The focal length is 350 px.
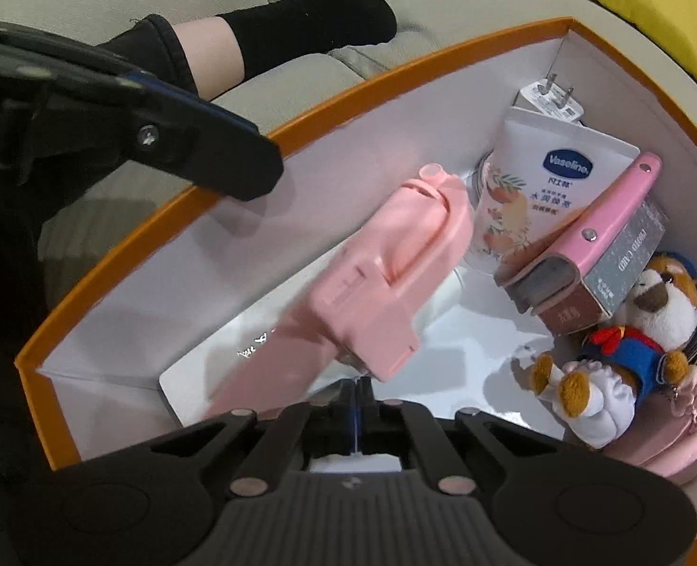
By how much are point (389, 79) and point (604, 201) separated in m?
0.10

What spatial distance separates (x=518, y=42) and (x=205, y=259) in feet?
0.54

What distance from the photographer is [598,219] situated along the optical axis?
0.12 meters

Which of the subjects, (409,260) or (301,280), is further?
(301,280)

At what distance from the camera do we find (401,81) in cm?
10.7

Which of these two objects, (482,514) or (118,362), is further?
(118,362)

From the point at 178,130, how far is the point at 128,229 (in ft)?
0.67

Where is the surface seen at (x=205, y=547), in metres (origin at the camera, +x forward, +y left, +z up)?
(0.036, 0.020, -0.037)

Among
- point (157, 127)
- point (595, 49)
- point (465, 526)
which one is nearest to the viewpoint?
point (465, 526)

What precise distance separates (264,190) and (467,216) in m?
0.09

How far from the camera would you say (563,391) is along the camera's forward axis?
12.4 cm

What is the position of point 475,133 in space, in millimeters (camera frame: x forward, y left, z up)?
(172, -68, 82)

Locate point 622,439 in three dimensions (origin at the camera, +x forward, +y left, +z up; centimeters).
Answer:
(12.0, -13.3, -7.4)

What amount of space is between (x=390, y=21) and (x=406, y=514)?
0.40m

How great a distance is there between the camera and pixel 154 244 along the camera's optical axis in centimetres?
9.7

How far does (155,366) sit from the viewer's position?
0.501ft

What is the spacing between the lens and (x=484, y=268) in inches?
7.39

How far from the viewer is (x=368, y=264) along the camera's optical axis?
5.09 inches

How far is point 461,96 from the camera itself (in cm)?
13.4

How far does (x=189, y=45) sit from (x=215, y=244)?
0.24m

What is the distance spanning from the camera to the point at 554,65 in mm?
146

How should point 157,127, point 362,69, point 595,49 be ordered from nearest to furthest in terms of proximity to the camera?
point 157,127 → point 595,49 → point 362,69

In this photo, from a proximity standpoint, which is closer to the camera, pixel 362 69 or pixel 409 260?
pixel 409 260
